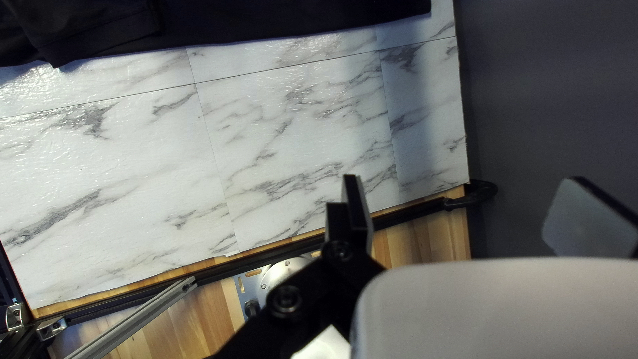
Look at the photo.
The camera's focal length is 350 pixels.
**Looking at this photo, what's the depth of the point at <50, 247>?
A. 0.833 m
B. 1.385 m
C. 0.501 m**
C.

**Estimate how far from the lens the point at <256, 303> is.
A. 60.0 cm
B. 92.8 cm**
A.

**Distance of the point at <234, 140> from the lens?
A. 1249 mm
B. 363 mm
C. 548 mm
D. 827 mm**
C.

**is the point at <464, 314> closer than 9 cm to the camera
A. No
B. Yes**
B.

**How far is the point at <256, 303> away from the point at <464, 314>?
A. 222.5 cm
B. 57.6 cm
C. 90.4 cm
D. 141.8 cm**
B.

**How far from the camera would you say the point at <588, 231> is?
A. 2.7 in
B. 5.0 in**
B.

